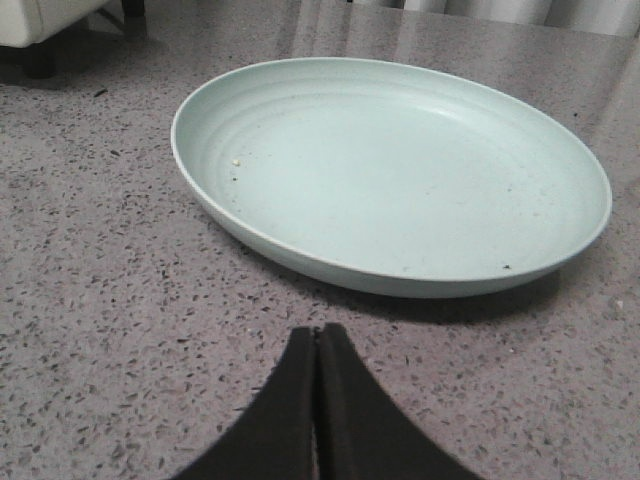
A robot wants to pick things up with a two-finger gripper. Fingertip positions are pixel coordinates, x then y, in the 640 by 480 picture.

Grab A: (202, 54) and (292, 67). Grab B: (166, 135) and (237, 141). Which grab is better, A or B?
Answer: B

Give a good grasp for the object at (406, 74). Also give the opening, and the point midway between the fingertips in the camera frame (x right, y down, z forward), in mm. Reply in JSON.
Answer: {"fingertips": [[513, 181], [612, 192]], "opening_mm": 50, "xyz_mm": [120, -21, 248]}

